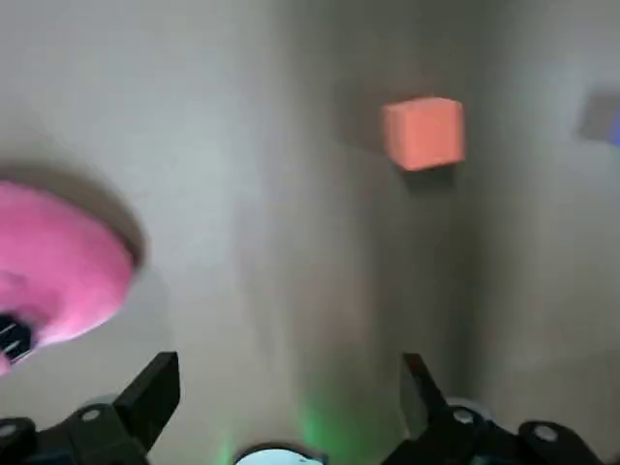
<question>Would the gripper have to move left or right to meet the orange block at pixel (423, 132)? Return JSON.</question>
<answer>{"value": "right"}</answer>
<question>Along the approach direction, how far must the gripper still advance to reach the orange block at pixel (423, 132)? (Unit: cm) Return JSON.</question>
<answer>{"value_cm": 25.0}</answer>
